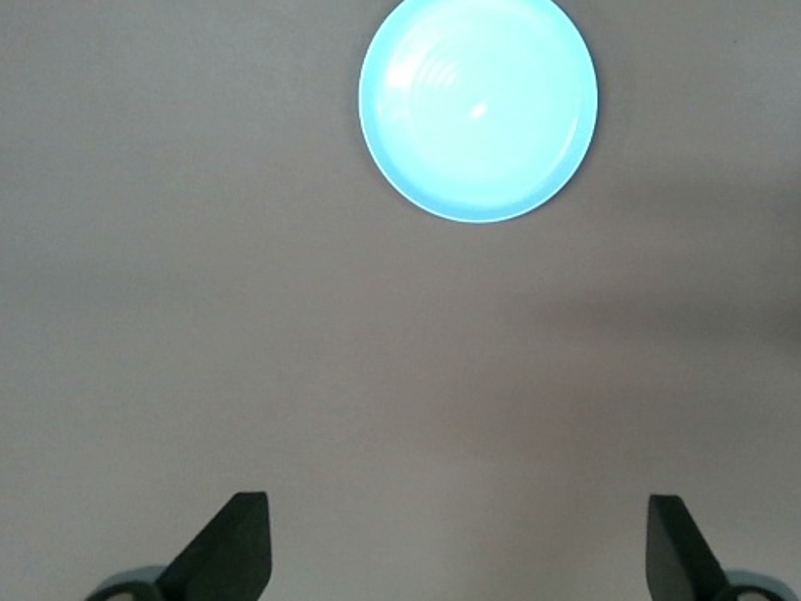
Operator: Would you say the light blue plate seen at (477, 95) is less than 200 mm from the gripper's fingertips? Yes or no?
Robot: no
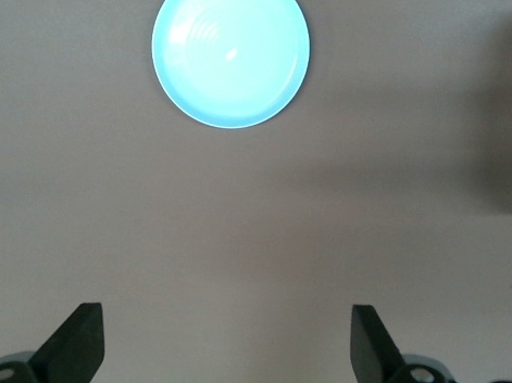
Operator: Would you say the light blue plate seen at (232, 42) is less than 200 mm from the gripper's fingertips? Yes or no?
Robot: no
